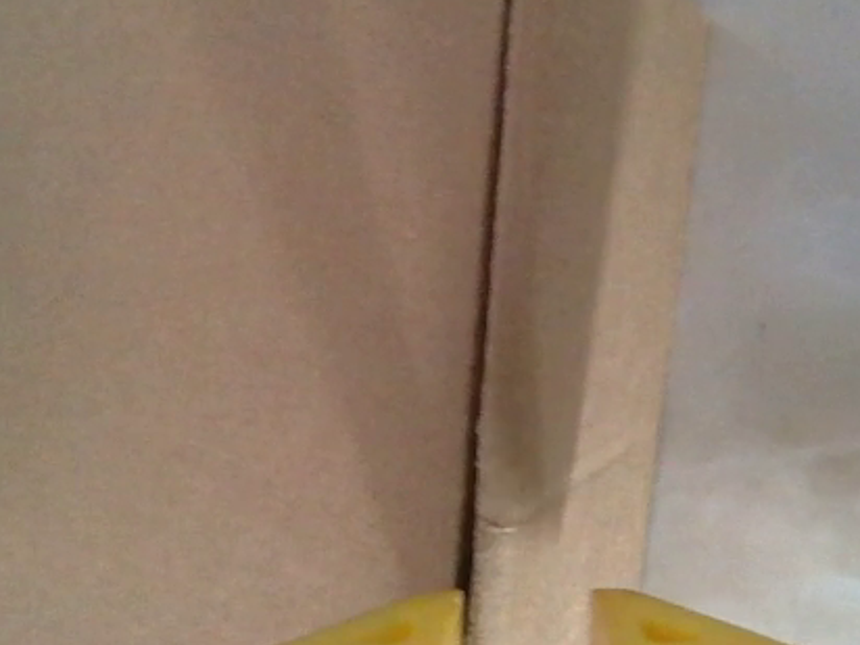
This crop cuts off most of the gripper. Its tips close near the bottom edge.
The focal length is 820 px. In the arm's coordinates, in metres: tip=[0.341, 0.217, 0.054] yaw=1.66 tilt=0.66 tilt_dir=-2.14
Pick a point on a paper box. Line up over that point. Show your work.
Paper box: at (174, 272)
Where the gripper would land: (550, 616)
Gap right in the picture ≈ -0.054 m
Gap up in the picture ≈ 0.041 m
Picture right, in the arm's axes = (cos(yaw), sin(yaw)) = (cos(1.66), sin(1.66)) = (-0.089, 0.996)
Picture up, in the arm's axes = (-sin(yaw), cos(yaw)) = (-0.996, -0.089)
Move = gap right × picture right + gap up × picture up = -0.054 × (-0.089, 0.996) + 0.041 × (-0.996, -0.089) = (-0.036, -0.057) m
New position = tip + move = (0.341, 0.217) + (-0.036, -0.057) = (0.305, 0.160) m
Distance to move = √((-0.036)² + (-0.057)²) = 0.067 m
Lined up before moving (within 0.02 m)? 0.067 ≥ 0.02, so no
